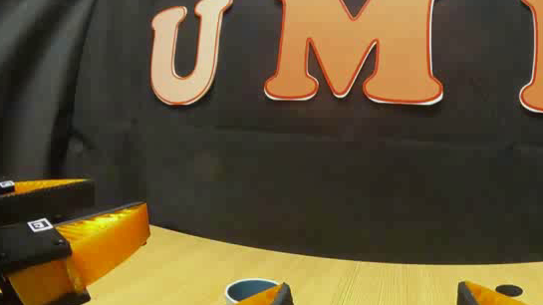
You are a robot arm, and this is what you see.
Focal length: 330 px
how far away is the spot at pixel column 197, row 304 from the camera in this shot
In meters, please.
0.45 metres
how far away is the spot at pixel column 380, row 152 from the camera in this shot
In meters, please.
0.58 metres
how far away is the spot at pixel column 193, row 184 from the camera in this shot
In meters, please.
0.84 metres
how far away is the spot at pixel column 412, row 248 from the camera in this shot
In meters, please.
0.58 metres
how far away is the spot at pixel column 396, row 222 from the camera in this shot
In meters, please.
0.59 metres
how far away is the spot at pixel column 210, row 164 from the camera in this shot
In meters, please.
0.80 metres
